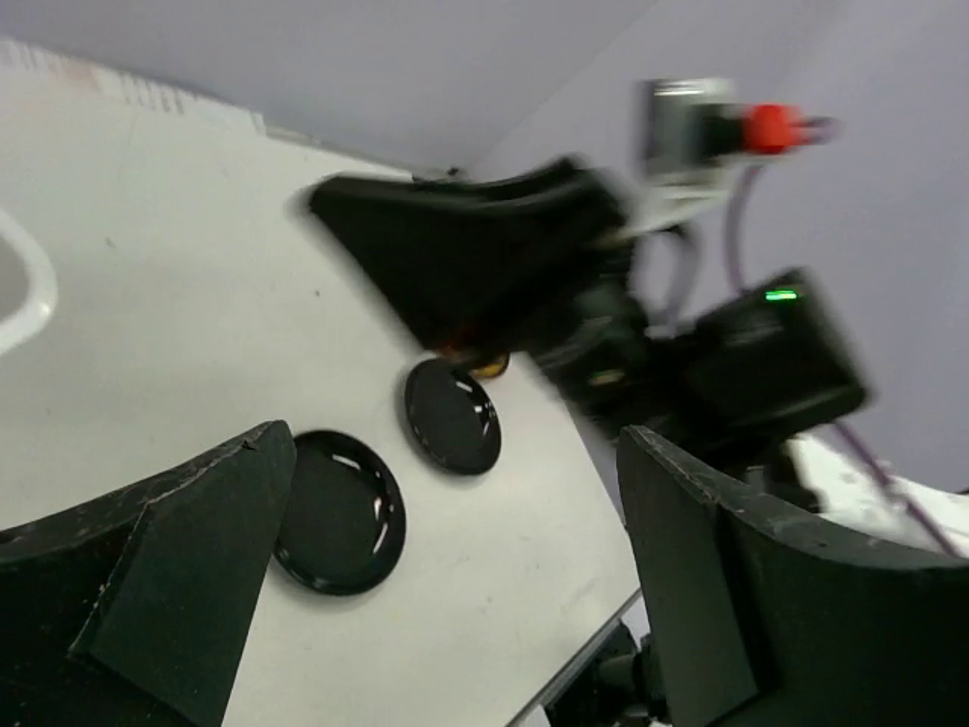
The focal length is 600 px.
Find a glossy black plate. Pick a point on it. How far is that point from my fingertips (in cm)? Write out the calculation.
Where the fingertips would meet: pixel (451, 436), depth ≈ 14.9 cm
Glossy black plate: pixel (344, 523), depth ≈ 53.5 cm
Forward = object depth - fingertip depth = 53.5 - 14.9 = 38.6 cm
Right of the fingertips ≈ -11.1 cm
Down from the fingertips ≈ 12.2 cm
Total distance = √(forward² + right² + down²) = √(38.6² + (-11.1)² + 12.2²) = 42.0 cm
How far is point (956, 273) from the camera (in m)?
0.67
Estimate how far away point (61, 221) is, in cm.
48.0
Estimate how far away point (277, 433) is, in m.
0.14
